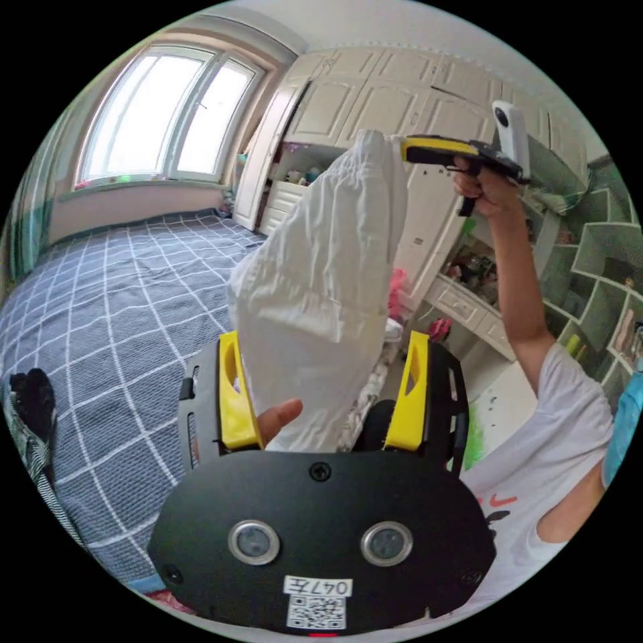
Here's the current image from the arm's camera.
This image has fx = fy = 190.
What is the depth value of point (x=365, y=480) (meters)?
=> 0.043 m.
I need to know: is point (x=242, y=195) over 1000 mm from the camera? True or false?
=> True.
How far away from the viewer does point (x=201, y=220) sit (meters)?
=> 1.372 m.
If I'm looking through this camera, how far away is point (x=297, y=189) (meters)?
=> 1.135 m.
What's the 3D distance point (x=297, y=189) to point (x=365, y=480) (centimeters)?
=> 150.5 cm.
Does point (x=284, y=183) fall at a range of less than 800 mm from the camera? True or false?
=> False.
